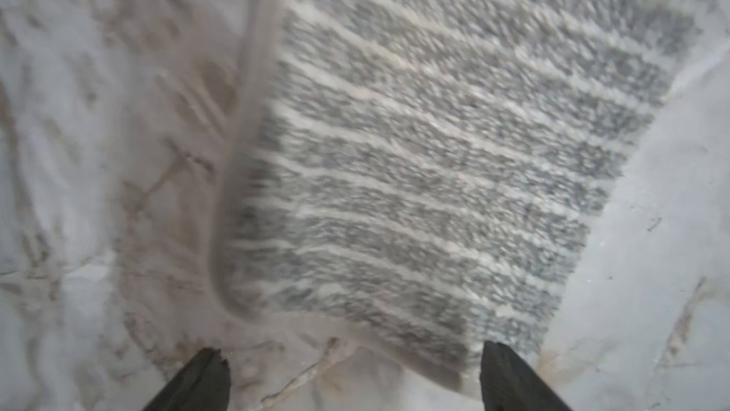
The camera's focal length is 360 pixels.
Work out where to send the fingers, relative to themselves, to reach the dishcloth seen at column 459, row 105. Reply in plain English.
Using the gripper's own axes, the move from the fingertips to the dishcloth seen at column 459, row 105 is 0.03 m to the right, 0.05 m up and 0.04 m forward.
